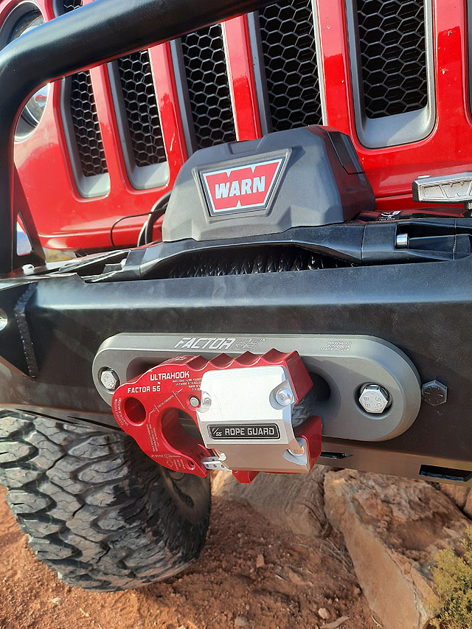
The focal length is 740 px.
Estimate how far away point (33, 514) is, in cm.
103.2
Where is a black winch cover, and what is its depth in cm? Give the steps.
Position in the image: (268, 186)
Endpoints: (168, 205), (361, 168)
Size in pixels = √((361 − 168)² + (205 − 168)²) = 197 px
Real size ≈ 21.2 cm
Depth = focal length × real size / size in pixels = 740 × 21.2 / 197 = 79.6 cm
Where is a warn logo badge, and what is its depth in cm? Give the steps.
Position in the image: (242, 186)
Endpoints: (207, 197), (279, 173)
Size in pixels = √((279 − 207)² + (197 − 173)²) = 76 px
Real size ≈ 8.2 cm
Depth = focal length × real size / size in pixels = 740 × 8.2 / 76 = 79.8 cm
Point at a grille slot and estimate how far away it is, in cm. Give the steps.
Position in the image: (209, 86)
Endpoints: (201, 30), (214, 144)
Size in pixels = √((214 − 201)² + (144 − 30)²) = 115 px
Real size ≈ 16.2 cm
Depth = focal length × real size / size in pixels = 740 × 16.2 / 115 = 104.2 cm
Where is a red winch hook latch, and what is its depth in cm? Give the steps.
Position in the image: (223, 414)
Endpoints: (112, 407), (320, 420)
Size in pixels = √((320 − 112)² + (420 − 407)²) = 208 px
Real size ≈ 19.7 cm
Depth = focal length × real size / size in pixels = 740 × 19.7 / 208 = 70.1 cm
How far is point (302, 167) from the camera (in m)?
0.779
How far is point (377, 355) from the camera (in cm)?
67.1
